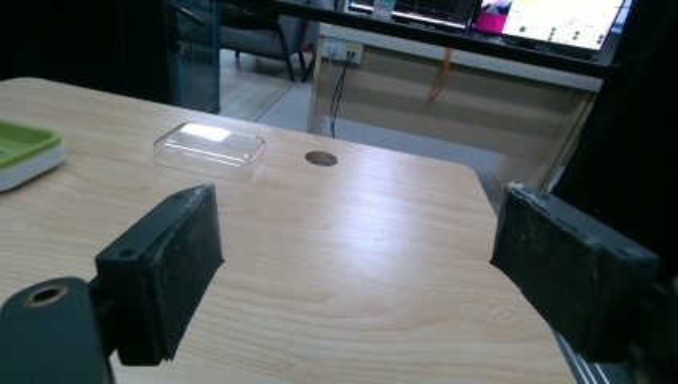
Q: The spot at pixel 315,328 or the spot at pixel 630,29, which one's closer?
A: the spot at pixel 315,328
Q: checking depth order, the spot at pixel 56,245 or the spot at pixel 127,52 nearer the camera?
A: the spot at pixel 56,245
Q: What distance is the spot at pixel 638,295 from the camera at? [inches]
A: roughly 2.6 inches
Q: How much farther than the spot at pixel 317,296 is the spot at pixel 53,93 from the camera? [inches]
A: roughly 12.3 inches
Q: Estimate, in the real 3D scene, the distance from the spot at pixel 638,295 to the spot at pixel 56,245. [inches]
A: roughly 15.2 inches
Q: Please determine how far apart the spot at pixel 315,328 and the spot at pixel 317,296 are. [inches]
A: roughly 1.3 inches
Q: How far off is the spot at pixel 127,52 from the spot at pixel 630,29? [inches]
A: roughly 63.9 inches
